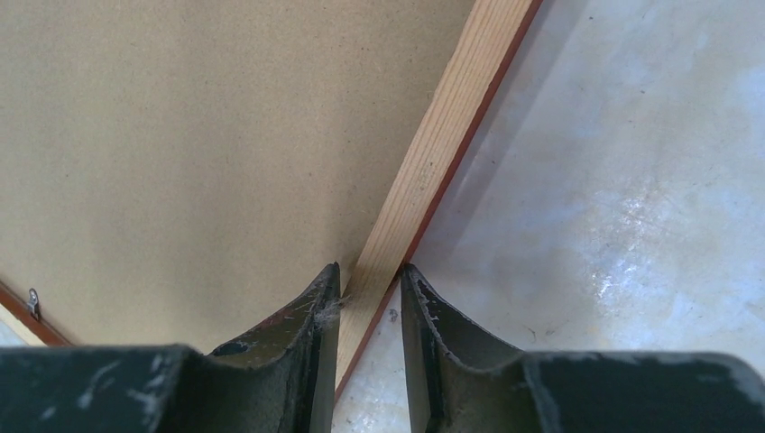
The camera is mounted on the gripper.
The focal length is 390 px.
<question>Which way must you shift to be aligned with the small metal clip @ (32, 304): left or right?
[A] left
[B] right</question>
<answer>A</answer>
